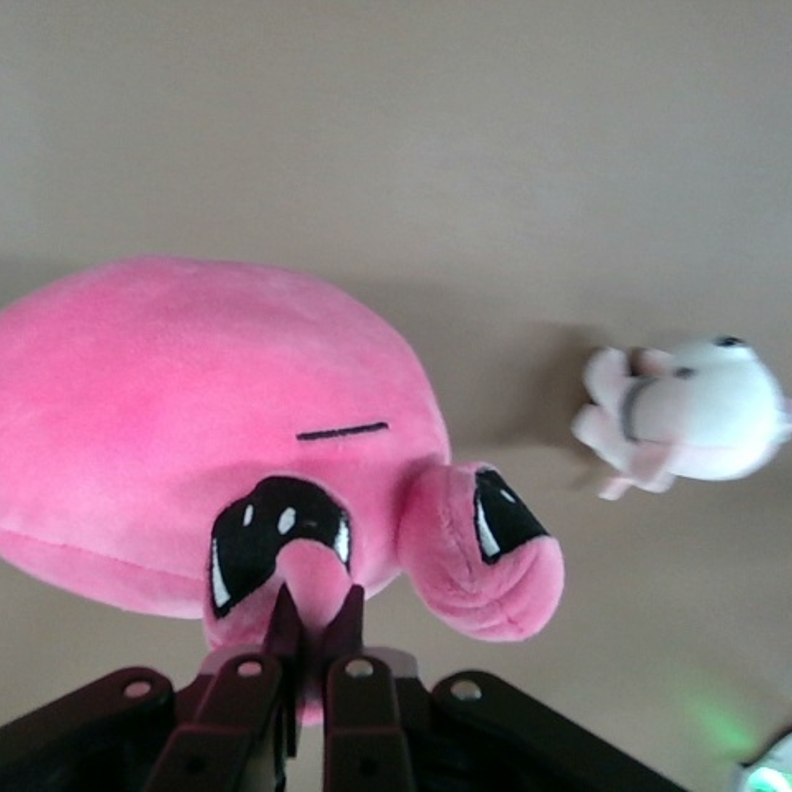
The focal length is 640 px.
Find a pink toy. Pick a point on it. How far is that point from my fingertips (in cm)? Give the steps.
Where the fingertips would meet: at (319, 644), depth ~ 16.4 cm
Pink toy: at (705, 413), depth ~ 46.9 cm
Ahead = object depth - fingertip depth = 46.9 - 16.4 = 30.5 cm
Right of the fingertips ~ 26.5 cm
Down from the fingertips ~ -5.5 cm
Distance = sqrt(ahead**2 + right**2 + down**2) = sqrt(30.5**2 + 26.5**2 + (-5.5)**2) = 40.8 cm
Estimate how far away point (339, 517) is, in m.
0.172
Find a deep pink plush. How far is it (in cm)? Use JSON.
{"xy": [177, 436], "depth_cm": 18.7}
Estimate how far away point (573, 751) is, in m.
0.095
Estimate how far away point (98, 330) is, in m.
0.192
